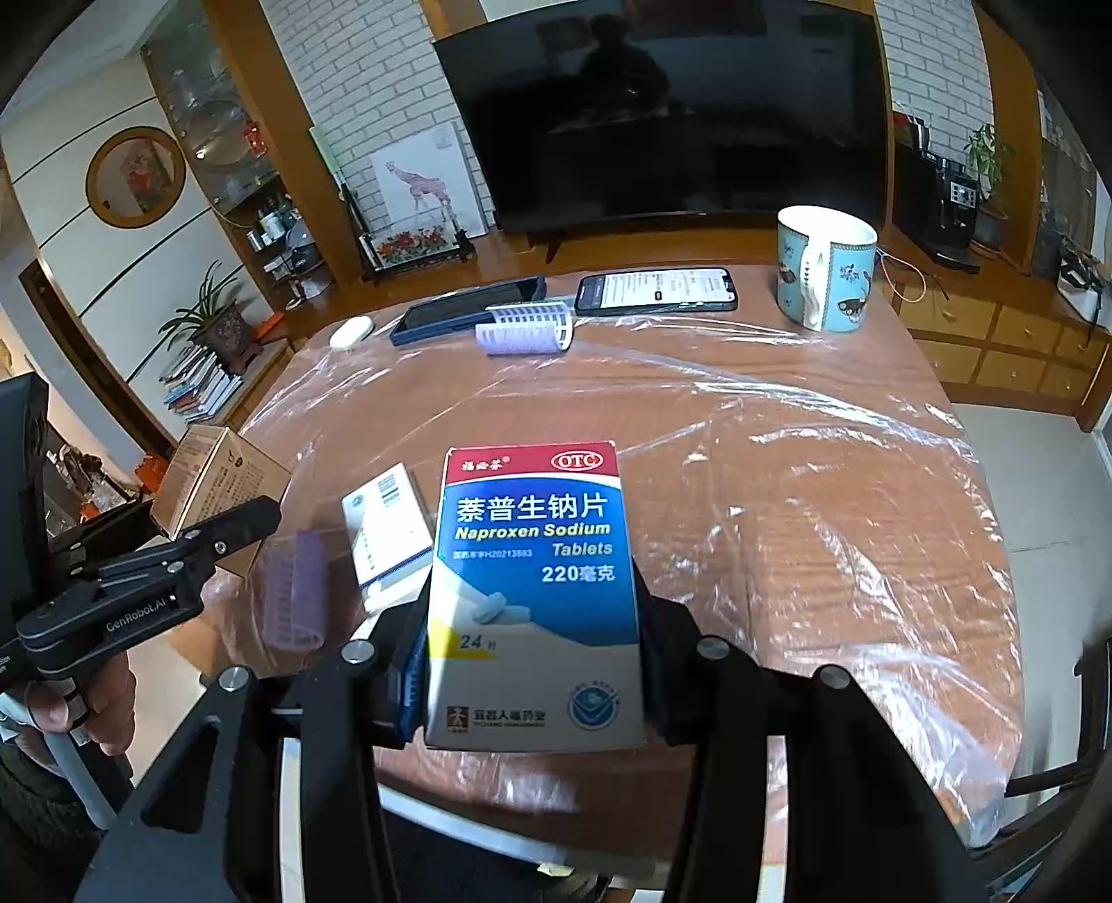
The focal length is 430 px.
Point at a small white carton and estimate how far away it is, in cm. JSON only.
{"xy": [386, 528], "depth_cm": 24.6}
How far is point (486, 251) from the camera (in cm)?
138.4
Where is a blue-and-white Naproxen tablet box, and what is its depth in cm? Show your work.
Position in the image: (536, 591)
Edge pixels: (429, 604), (635, 595)
Size in pixels = √((635 - 429)² + (604 - 595)²) = 206 px
Physical size ≈ 4.5 cm
Depth = focal length · physical size / size in pixels = 430 · 4.5 / 206 = 9.4 cm
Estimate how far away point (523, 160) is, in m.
1.010
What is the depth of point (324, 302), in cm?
163.1
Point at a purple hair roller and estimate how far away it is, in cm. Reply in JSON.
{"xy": [296, 591], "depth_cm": 21.2}
